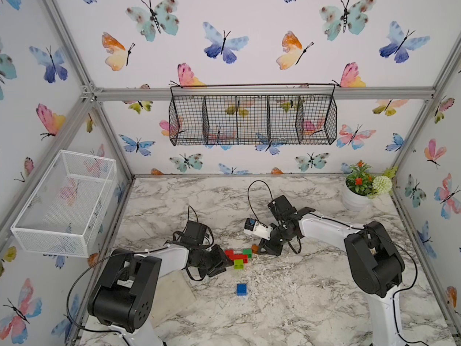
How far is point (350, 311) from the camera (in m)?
0.86
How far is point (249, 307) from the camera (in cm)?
86.7
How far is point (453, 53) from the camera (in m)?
0.85
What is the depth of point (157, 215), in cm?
110.4
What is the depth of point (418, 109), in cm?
101.9
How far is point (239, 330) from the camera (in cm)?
82.7
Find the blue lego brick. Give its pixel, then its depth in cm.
(242, 288), 89.5 cm
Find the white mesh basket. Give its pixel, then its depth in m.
(70, 204), 0.885 m
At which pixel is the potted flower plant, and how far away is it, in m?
(360, 188), 1.007 m
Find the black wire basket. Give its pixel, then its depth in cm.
(217, 113), 99.2 cm
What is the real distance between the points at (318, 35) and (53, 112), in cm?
82.3
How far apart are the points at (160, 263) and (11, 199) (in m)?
0.41
